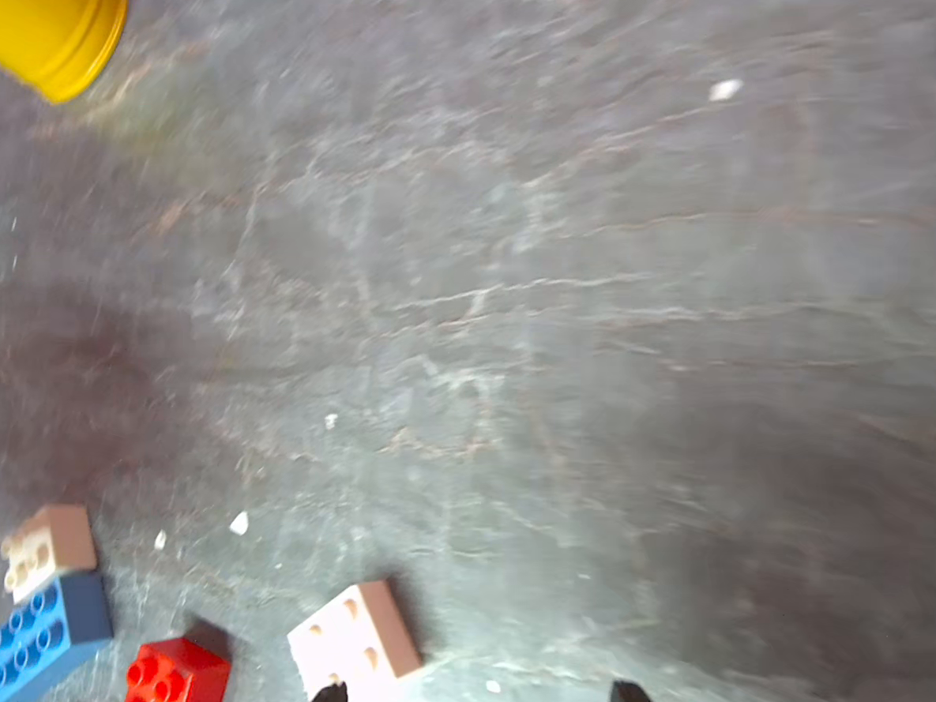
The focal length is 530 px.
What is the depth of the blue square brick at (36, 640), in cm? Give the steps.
Physical span ≈ 3.5 cm
Edge pixels: (14, 612), (64, 676)
Span in the image = √((64 - 14)² + (676 - 612)²) = 81 px
Distance = focal length · physical span / span in the image = 530 · 3.5 / 81 = 22.9 cm
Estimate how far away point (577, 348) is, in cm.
18.6
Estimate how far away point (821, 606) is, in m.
0.145
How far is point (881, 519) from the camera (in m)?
0.143
